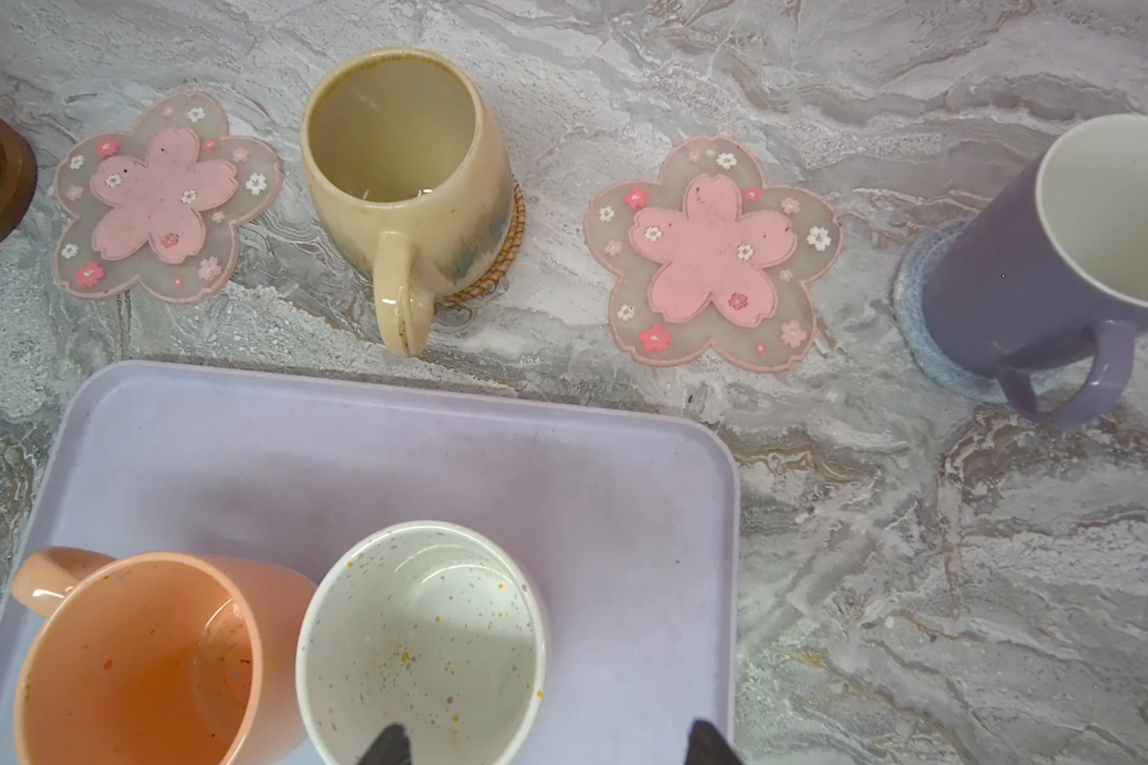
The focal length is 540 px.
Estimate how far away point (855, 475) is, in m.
0.294
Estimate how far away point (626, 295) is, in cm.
32.4
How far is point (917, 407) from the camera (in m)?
0.301
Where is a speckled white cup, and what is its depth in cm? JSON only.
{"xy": [420, 647], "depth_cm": 27.3}
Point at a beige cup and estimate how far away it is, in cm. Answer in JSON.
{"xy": [409, 176], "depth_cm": 30.1}
